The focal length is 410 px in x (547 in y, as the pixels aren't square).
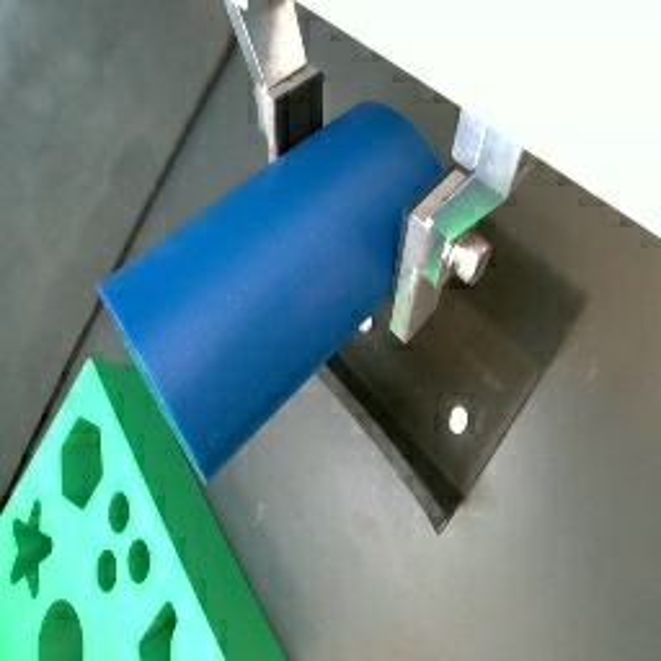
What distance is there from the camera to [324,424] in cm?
28.2

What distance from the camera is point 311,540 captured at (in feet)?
0.904

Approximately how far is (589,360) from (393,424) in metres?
0.111

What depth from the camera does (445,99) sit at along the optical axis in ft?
0.903

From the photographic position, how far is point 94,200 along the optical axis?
0.365m

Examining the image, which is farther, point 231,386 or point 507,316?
point 507,316

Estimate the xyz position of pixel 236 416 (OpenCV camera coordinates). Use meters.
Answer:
(-0.022, 0.016, 0.105)

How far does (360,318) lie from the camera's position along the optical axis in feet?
0.426

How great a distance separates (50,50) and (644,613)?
0.488 metres

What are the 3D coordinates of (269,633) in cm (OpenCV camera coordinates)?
(-3.6, 15.4, 27.5)

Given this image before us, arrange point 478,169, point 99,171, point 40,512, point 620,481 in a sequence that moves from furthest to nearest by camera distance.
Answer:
point 99,171, point 40,512, point 620,481, point 478,169

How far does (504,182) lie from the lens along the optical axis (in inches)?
3.85

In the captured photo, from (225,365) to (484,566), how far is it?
197mm

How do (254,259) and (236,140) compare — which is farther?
(236,140)

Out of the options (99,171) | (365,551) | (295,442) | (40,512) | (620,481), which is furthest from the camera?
(99,171)

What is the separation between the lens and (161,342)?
0.320 feet

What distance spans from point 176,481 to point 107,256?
18.5 cm

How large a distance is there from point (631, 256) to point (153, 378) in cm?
24.6

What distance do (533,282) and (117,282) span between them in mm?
221

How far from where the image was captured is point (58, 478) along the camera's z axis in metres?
0.318

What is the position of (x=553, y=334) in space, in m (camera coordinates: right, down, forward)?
(0.130, 0.000, 0.225)

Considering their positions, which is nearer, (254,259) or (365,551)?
(254,259)

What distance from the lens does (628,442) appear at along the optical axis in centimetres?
20.9
